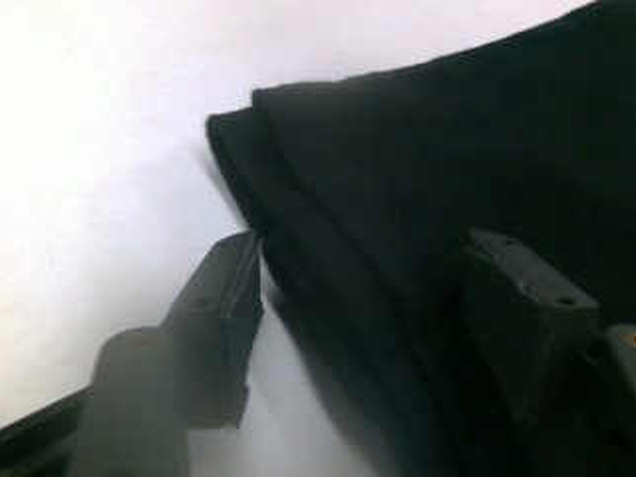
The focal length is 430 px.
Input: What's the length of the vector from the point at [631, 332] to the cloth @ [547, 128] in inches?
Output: 4.3 in
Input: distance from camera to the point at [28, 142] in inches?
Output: 5.2 in
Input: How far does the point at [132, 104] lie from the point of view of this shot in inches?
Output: 5.7 in
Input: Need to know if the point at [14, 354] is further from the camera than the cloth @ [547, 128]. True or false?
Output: false
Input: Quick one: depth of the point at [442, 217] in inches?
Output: 4.5 in
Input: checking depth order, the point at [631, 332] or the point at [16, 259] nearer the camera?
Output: the point at [631, 332]
